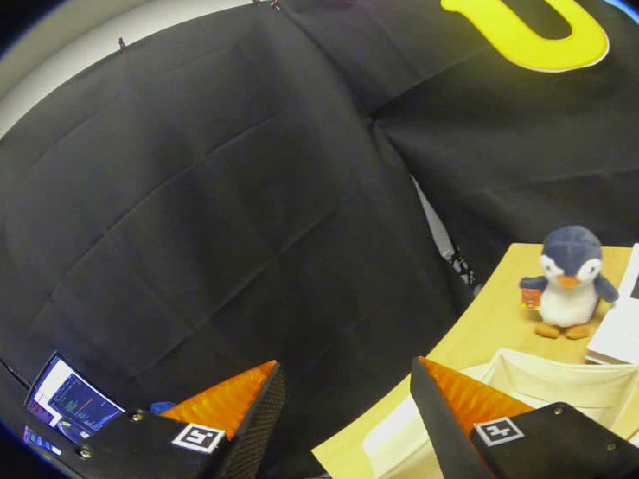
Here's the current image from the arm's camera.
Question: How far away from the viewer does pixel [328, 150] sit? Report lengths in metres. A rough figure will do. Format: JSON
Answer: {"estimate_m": 0.90}

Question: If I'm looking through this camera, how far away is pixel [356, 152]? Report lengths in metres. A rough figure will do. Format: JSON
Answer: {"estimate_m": 0.92}

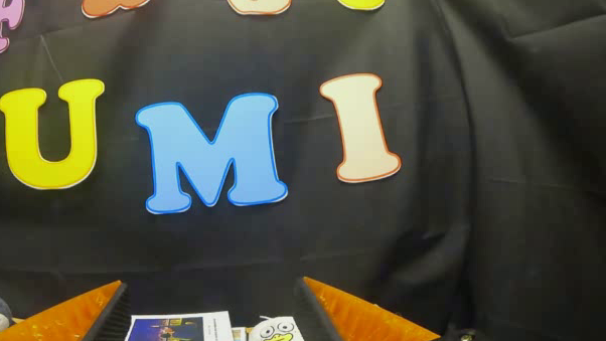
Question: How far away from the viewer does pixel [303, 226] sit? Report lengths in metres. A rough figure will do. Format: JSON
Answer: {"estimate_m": 0.85}

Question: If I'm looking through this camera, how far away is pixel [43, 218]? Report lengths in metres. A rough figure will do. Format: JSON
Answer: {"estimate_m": 0.70}

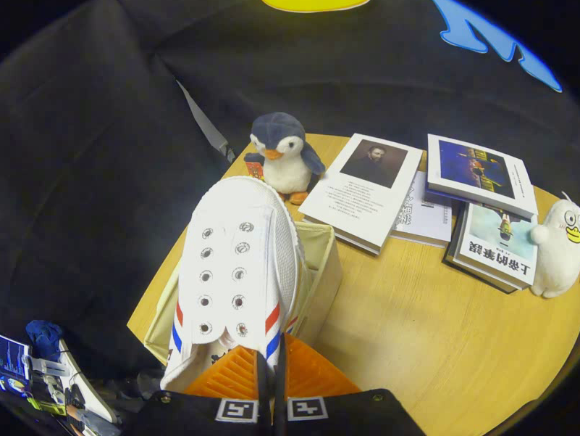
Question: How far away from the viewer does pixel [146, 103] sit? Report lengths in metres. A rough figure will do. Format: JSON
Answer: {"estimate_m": 0.73}

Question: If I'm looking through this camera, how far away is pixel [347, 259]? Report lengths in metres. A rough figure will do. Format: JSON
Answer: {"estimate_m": 0.44}

